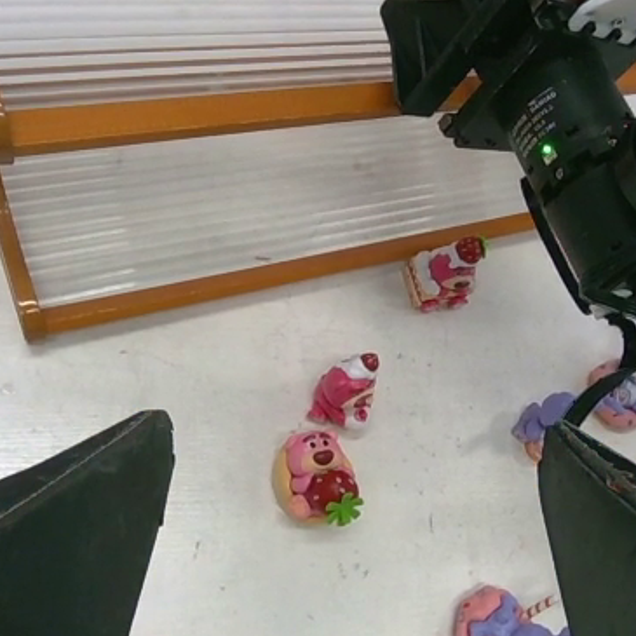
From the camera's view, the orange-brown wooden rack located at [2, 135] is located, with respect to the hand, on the left.
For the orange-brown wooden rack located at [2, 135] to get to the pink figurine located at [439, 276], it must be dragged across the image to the right.
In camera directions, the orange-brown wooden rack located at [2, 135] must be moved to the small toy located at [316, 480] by 13 cm to the right, 17 cm down and 13 cm forward.
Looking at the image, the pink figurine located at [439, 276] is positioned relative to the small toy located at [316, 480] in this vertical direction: up.
